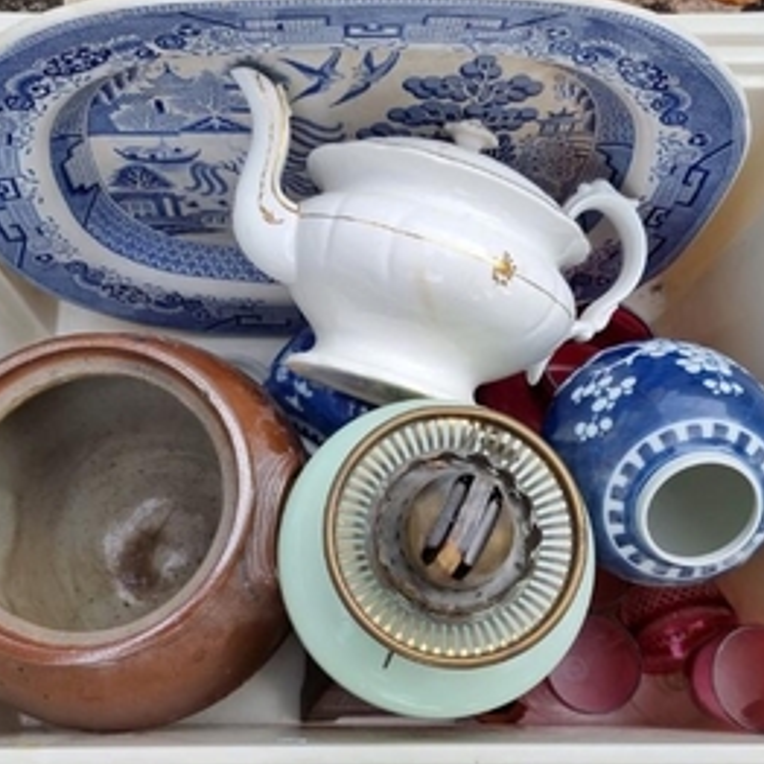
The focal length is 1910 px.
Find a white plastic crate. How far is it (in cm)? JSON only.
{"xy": [252, 756], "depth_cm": 86.3}
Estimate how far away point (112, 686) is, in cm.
87.9
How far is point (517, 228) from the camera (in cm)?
88.0
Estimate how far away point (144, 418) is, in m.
1.009
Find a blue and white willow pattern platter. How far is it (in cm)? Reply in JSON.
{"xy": [351, 59], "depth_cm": 90.0}
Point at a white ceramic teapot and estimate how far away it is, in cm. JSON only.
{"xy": [421, 258], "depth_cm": 85.4}
